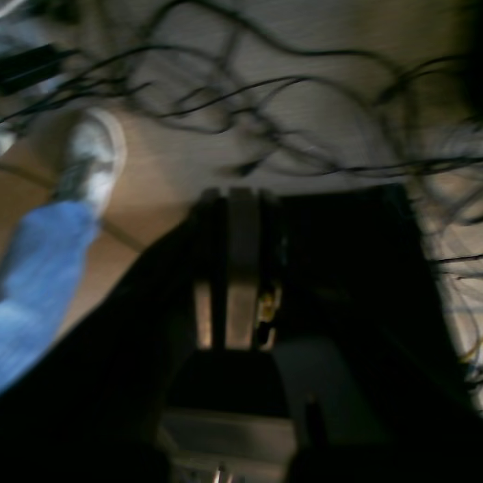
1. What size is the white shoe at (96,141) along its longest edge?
7.4 inches
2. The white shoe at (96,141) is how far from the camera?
29.4 inches
